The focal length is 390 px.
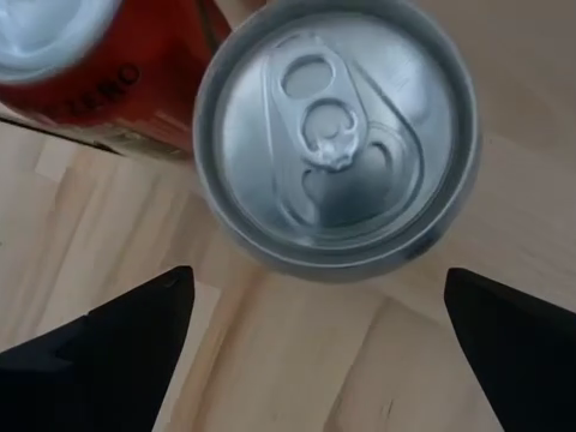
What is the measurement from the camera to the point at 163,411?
244 mm

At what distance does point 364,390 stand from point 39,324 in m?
0.217

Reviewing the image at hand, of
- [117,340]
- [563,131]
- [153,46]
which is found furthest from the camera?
[563,131]

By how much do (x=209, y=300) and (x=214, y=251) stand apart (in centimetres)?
3.1

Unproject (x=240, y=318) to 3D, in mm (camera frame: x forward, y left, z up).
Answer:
(236, 29, -63)

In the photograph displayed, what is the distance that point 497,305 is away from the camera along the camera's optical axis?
8.4 cm

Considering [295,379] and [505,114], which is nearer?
[505,114]

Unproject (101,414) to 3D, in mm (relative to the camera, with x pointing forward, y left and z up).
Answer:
(63, 31, -33)

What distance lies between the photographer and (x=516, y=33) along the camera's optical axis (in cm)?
17.9

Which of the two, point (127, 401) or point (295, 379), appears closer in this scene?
point (127, 401)

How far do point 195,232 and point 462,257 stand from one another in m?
0.153

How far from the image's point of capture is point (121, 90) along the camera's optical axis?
0.097 metres

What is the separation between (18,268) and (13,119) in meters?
0.102

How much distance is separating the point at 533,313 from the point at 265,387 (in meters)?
0.188

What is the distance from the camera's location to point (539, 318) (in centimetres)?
7.4

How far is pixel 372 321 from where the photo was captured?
0.223 metres

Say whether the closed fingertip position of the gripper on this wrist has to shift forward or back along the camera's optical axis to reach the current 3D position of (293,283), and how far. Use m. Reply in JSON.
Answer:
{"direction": "forward", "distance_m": 0.122}

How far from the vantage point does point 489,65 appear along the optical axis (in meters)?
0.181

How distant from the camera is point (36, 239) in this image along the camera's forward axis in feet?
0.857

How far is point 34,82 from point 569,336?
0.118 m

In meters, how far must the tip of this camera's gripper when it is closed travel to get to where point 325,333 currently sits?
0.128

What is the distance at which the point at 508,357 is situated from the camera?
0.081 m

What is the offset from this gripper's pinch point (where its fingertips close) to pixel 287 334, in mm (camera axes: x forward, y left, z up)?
(122, 11, -50)

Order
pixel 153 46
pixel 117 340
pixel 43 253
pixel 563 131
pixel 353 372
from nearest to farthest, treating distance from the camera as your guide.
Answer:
pixel 117 340
pixel 153 46
pixel 563 131
pixel 353 372
pixel 43 253

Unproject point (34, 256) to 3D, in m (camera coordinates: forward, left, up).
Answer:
(0.261, 0.172, -0.027)

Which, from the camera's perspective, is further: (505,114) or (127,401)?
(505,114)

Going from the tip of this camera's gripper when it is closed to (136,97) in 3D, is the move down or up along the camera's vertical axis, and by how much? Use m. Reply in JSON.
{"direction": "up", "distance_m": 0.052}
